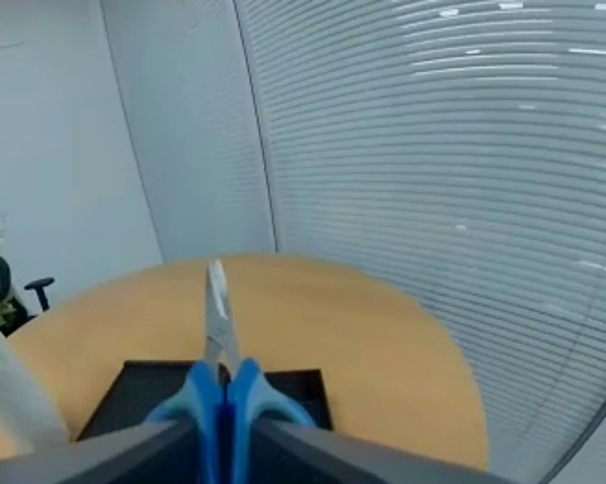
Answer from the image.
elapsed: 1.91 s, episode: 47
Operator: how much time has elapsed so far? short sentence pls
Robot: 1.91 s have elapsed.
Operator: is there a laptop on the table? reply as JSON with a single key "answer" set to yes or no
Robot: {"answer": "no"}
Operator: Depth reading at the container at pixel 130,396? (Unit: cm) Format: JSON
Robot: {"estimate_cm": 24.3}
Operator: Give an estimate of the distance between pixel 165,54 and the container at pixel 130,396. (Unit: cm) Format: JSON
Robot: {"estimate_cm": 136.0}
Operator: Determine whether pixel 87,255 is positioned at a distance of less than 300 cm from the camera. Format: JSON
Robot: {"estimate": true}
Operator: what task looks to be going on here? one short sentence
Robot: The gripper seems to be placing scissors in a black tray or picking them up from it.
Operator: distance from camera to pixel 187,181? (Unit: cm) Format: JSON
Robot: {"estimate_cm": 126.5}
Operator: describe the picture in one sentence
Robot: A wrist or gripper camera looks out over a rounded wooden table beside closed white blinds, with a pair of blue-handled scissors at the gripper and a black tray below.
